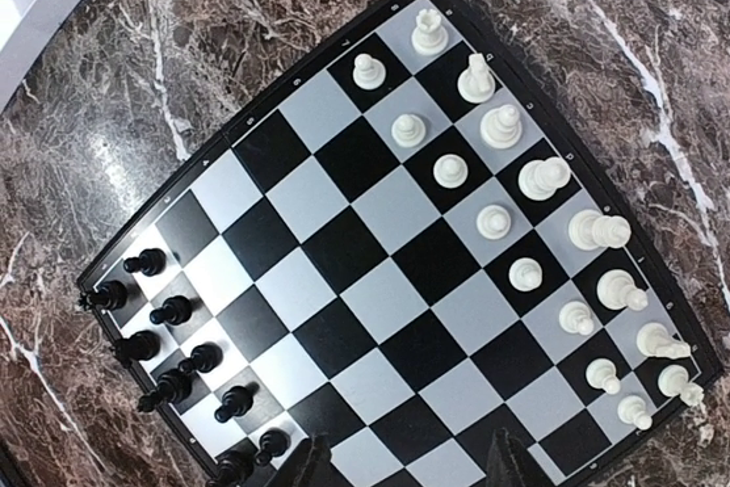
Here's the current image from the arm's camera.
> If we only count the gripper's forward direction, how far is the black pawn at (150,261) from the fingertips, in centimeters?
12.8
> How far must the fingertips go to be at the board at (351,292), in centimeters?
12.9
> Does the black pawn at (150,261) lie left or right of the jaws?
left
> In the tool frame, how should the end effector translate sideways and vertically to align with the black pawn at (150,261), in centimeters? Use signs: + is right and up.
-14.2, -2.3
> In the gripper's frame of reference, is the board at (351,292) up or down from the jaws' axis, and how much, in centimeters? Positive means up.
-3.4
